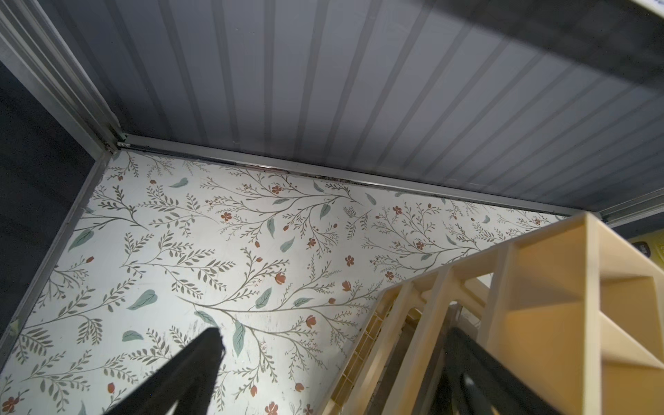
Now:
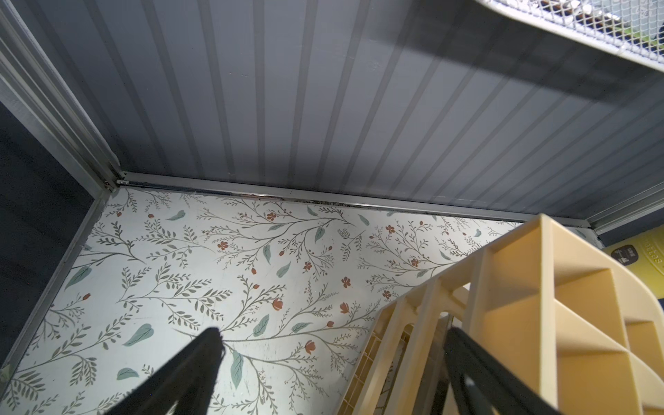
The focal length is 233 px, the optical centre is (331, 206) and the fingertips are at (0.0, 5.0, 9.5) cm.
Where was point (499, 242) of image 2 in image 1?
[527, 238]
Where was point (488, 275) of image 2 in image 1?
[512, 272]
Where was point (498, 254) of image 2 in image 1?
[524, 250]
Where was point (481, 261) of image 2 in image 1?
[505, 257]
